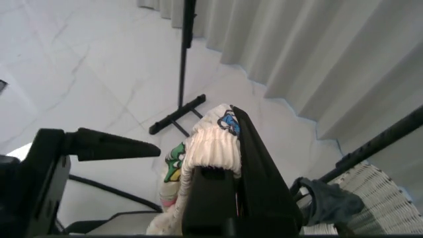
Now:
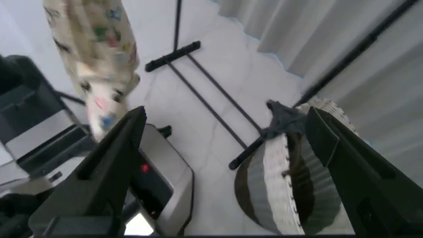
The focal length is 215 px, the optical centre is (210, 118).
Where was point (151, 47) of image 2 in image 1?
[154, 107]
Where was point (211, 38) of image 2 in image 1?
[215, 88]
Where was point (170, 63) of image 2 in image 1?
[175, 121]
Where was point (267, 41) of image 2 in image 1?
[274, 87]
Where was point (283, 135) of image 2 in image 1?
[330, 225]
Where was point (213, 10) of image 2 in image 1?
[215, 59]
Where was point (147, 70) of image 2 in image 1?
[151, 133]
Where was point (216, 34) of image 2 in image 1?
[220, 84]
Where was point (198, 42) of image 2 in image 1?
[203, 95]
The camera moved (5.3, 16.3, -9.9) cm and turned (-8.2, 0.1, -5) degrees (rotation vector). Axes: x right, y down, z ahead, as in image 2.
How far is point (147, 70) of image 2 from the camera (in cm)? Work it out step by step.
In image 1: (151, 133)
Lens distortion: small
With the camera's turn undone = (151, 133) rotated by (8.2, -0.1, 5) degrees = (151, 97)
Parallax in y = 97 - 70 = 27 px
Pixels from centre = 97 - 118 = -21 px
Depth = (focal length * move down - pixels from centre * move ahead) / parallax = (215 * 16.3 - (-21) * (-9.9)) / 27 = (3504.5 - 207.9) / 27 = 3296.6 / 27 = 122.1 cm
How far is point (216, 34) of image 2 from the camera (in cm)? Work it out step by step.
In image 1: (220, 84)
Lens distortion: small
With the camera's turn undone = (220, 84) rotated by (8.2, -0.1, 5) degrees = (224, 53)
Parallax in y = 53 - 34 = 19 px
Pixels from centre = 53 - 118 = -65 px
Depth = (focal length * move down - pixels from centre * move ahead) / parallax = (215 * 16.3 - (-65) * (-9.9)) / 19 = (3504.5 - 643.5) / 19 = 2861 / 19 = 150.6 cm
